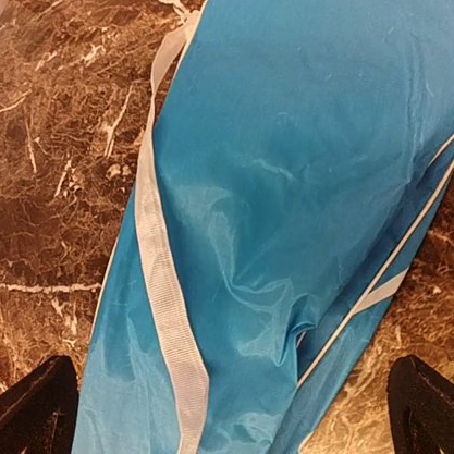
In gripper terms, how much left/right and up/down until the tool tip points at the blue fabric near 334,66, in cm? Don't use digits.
right by six centimetres / up by seven centimetres
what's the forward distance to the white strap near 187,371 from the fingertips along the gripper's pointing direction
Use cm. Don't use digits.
six centimetres
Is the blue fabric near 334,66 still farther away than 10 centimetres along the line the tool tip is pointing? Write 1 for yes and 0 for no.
1
